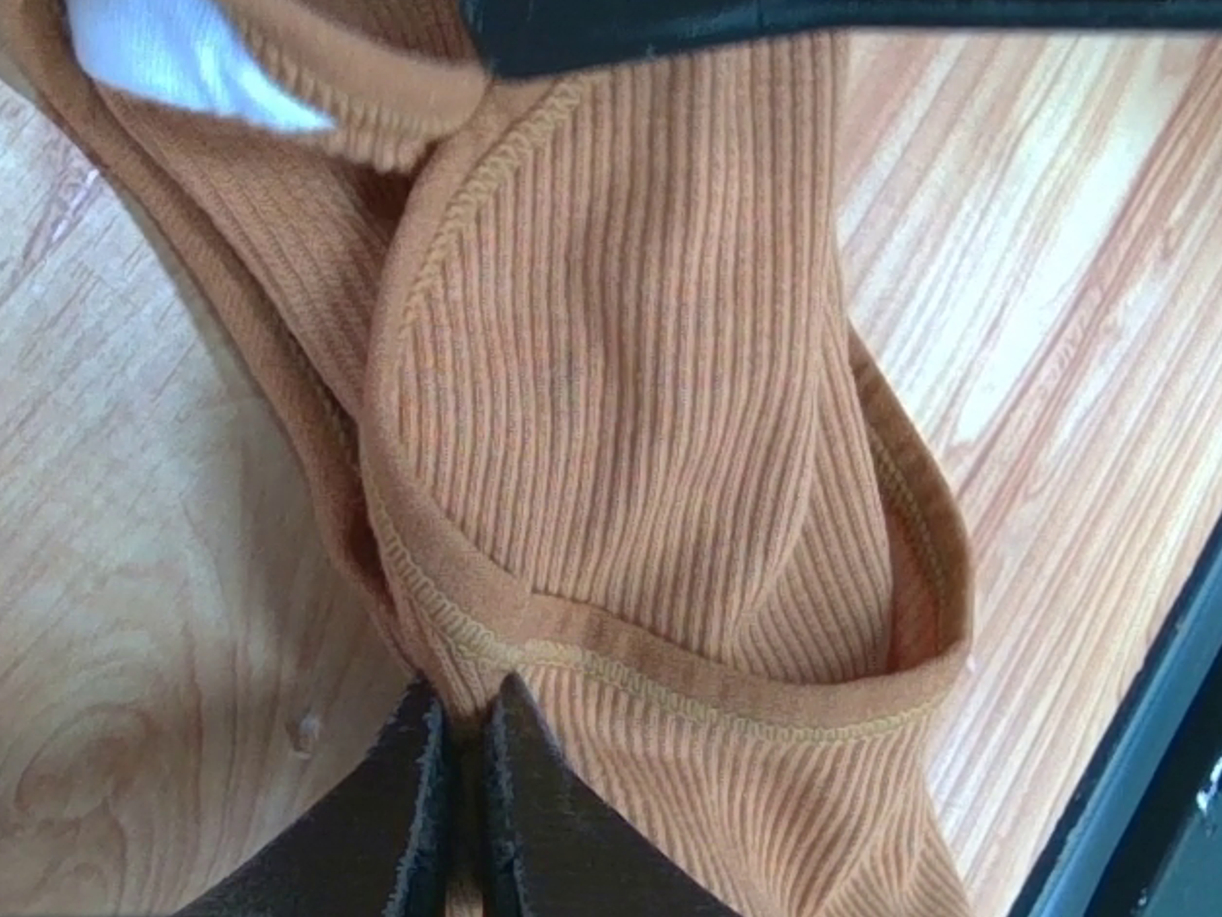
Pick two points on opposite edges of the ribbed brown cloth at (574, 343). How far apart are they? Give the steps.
Actual size ≈ 7.0 cm
Edge pixels: (317, 509), (832, 179)
Size in pixels = sqrt((832 - 317)^2 + (509 - 179)^2) = 612 px
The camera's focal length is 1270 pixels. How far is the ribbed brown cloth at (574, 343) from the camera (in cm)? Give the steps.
Distance = focal length * actual size / size in pixels = 1270 * 7.0 / 612 = 14.5 cm
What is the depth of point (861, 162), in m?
0.175
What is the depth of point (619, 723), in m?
0.150
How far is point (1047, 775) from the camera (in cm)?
22.6
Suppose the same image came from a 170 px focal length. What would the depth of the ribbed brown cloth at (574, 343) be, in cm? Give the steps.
Distance = focal length * actual size / size in pixels = 170 * 7.0 / 612 = 1.9 cm
